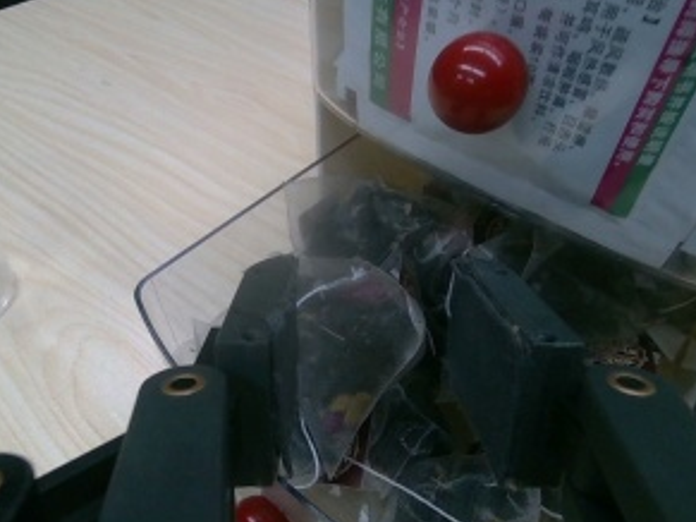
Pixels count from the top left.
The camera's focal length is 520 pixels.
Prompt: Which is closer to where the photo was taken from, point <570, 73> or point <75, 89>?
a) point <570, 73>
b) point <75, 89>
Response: a) point <570, 73>

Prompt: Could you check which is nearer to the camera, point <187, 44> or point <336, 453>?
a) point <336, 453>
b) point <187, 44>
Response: a) point <336, 453>

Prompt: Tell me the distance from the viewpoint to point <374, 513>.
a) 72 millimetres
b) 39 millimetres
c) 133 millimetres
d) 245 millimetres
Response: c) 133 millimetres

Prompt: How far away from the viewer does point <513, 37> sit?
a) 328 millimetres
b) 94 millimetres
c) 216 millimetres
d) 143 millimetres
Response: b) 94 millimetres

